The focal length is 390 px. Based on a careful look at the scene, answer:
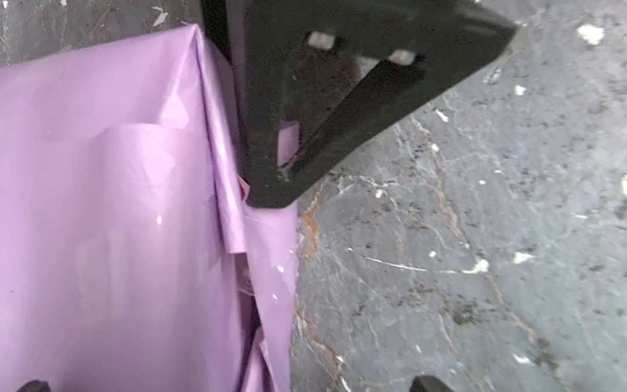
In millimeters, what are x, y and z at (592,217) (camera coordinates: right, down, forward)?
(87, 6, 147)

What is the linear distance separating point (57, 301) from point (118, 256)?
24mm

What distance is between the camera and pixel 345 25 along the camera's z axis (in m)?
0.080

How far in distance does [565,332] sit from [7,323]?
0.170 metres

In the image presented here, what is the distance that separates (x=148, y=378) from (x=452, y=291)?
0.348 feet

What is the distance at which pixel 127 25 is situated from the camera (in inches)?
7.74

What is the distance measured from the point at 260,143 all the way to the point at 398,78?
3.9cm

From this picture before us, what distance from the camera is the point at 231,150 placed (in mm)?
99

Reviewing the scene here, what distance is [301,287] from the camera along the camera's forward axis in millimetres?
157

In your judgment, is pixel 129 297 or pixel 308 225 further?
pixel 308 225

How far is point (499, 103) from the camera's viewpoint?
0.158m

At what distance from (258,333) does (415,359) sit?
0.204 feet

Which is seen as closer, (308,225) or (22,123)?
(22,123)

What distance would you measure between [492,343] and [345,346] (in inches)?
1.86

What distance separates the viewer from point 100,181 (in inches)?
3.62

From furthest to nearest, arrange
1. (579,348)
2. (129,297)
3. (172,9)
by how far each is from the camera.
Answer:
1. (172,9)
2. (579,348)
3. (129,297)

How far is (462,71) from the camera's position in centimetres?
10.2

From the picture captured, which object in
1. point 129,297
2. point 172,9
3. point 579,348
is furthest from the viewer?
point 172,9

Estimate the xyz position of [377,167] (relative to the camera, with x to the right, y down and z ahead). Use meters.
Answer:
(0.023, -0.011, 0.161)

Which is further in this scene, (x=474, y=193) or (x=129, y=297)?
(x=474, y=193)

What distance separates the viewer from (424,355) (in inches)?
5.78

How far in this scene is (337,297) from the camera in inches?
6.09

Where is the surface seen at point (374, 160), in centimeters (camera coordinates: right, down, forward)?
(2.2, -1.3, 16.1)
